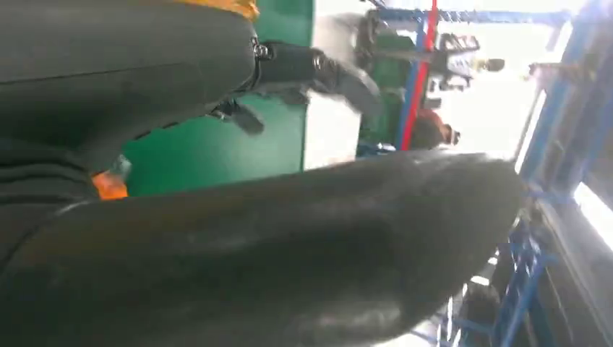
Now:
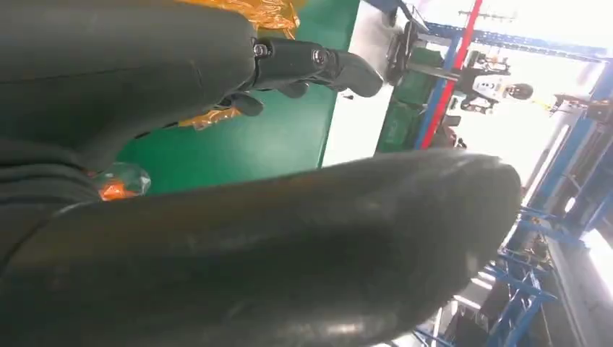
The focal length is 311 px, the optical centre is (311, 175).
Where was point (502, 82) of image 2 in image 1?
[474, 59]
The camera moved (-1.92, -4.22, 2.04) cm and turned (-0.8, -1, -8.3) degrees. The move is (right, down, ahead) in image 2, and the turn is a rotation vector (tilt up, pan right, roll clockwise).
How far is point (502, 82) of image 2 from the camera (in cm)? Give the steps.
Same point in image 1: (474, 59)
Lens distortion: small
With the camera's turn undone = (474, 59) rotated by (0.8, 1, 8.3) degrees = (497, 78)
Disparity in x = 497 - 502 = -5 px, too small to triangulate
Estimated depth: about 233.8 cm
